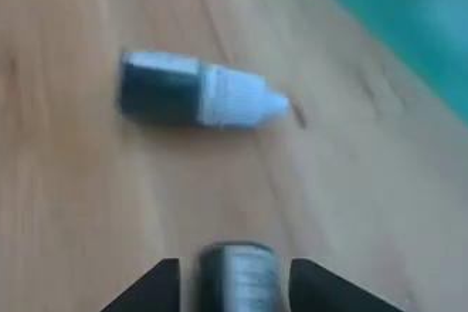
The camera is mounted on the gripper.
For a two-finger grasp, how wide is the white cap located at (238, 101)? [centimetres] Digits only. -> 1.6
